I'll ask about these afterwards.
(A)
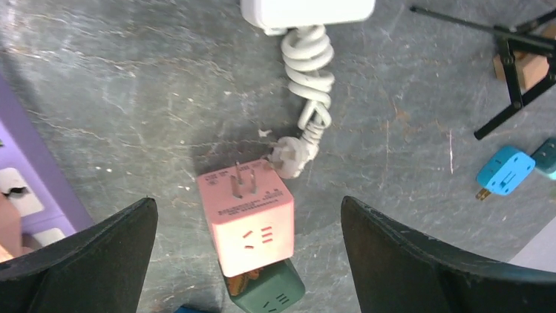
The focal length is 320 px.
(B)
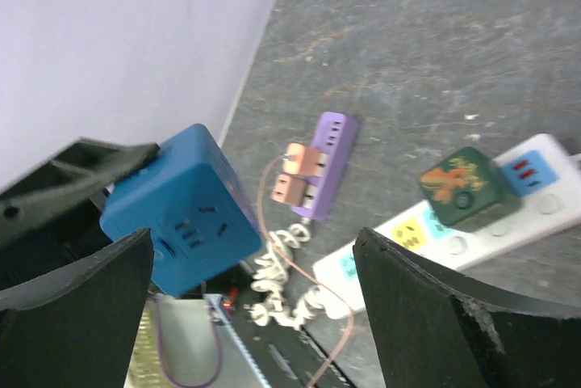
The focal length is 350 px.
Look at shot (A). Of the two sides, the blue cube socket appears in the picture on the right.
